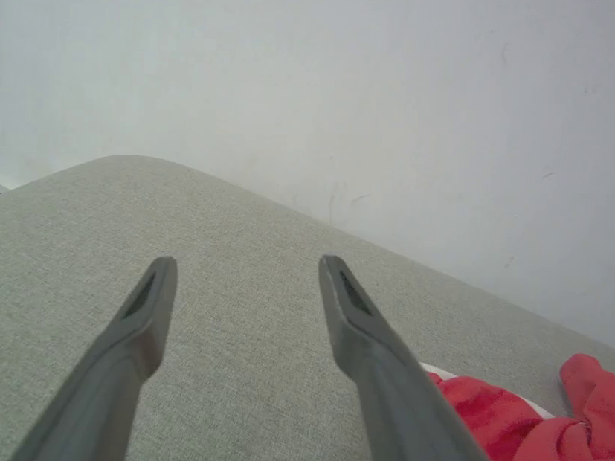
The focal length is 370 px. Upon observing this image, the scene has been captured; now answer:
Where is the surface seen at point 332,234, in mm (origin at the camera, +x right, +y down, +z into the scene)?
(26, 5, 410)

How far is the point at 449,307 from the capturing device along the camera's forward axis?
0.354 m

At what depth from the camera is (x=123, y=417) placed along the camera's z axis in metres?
0.066

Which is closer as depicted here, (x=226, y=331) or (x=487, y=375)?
(x=226, y=331)

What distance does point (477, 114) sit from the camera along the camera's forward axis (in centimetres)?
47.1

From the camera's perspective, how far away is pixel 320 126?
1.710 feet

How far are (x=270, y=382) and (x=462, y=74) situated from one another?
41.7 cm

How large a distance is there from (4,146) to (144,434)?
808mm

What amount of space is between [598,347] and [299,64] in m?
0.464

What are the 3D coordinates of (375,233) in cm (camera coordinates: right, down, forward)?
(10.2, 0.5, 58.0)

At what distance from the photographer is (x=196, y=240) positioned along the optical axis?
1.024ft

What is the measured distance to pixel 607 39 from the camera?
406 millimetres

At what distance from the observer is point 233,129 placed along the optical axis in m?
0.554

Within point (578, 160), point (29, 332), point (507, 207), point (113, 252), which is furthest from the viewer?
point (507, 207)

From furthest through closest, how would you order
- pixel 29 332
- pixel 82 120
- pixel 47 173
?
pixel 47 173 > pixel 82 120 > pixel 29 332

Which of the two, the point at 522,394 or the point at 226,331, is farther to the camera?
the point at 522,394

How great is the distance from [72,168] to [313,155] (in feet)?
1.050

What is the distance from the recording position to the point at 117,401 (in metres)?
0.065

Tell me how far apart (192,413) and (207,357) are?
1.35 inches

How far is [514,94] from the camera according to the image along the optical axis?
450 mm

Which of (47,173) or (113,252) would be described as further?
(47,173)

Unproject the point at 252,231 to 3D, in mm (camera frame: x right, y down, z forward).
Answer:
(-54, 2, 355)

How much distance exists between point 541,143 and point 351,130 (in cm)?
22.8
